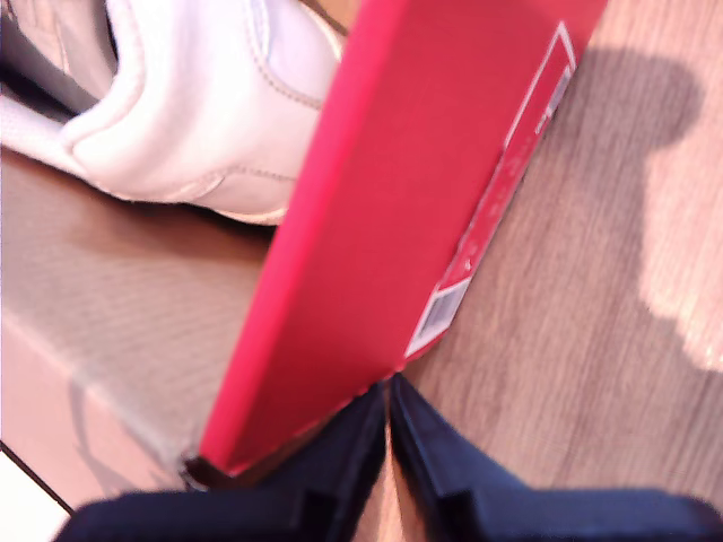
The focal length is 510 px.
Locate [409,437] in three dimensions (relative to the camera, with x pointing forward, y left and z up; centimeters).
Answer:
(9.7, -0.7, -3.0)

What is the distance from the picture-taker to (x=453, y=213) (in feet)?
0.384

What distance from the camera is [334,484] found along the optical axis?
80mm

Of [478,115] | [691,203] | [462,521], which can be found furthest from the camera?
[691,203]

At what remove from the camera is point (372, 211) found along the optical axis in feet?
0.275

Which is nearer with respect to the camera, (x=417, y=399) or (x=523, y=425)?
(x=417, y=399)

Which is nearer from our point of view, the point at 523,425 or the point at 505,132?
the point at 505,132

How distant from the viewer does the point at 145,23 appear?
0.346 feet

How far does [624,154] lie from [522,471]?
10.8 centimetres

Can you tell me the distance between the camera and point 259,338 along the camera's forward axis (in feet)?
0.251

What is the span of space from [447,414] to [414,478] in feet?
0.314

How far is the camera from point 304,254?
0.074 m

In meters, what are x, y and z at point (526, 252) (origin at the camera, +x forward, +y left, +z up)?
(0.169, -0.050, 0.010)

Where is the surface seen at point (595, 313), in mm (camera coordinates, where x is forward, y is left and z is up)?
(161, -70, -10)

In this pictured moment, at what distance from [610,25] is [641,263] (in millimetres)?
72

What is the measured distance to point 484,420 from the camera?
0.180 meters

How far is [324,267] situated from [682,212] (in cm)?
12.0

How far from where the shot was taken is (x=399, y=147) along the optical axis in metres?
0.081

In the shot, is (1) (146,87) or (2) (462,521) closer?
(2) (462,521)

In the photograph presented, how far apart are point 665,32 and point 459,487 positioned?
0.142 metres

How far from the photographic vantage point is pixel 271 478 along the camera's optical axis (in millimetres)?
83

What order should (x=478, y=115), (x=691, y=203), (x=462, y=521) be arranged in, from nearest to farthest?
(x=462, y=521)
(x=478, y=115)
(x=691, y=203)

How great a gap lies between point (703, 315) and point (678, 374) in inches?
0.74
